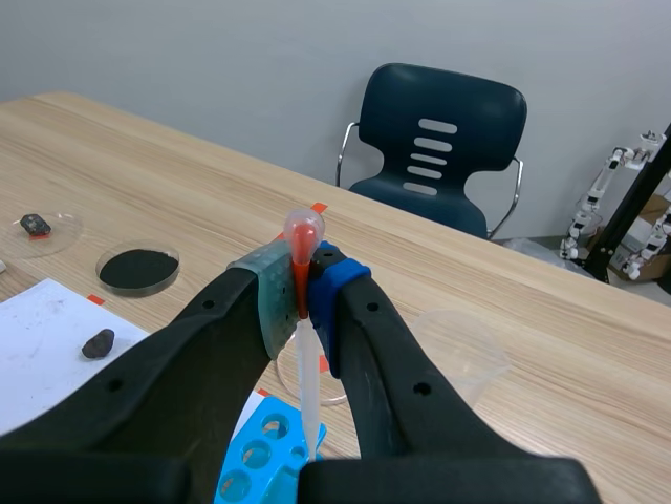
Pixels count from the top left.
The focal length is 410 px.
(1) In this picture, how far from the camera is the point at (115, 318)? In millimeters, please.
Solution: Approximately 420 millimeters.
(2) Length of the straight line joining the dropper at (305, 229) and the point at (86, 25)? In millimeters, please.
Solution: They're about 1219 millimeters apart.
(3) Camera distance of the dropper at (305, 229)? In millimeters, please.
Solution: 112 millimeters from the camera.
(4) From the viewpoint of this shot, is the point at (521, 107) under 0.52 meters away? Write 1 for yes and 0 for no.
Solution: 0
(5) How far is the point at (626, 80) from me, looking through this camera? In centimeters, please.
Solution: It's about 136.2 centimeters away.
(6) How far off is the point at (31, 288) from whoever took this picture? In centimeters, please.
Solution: Close to 43.4 centimeters.
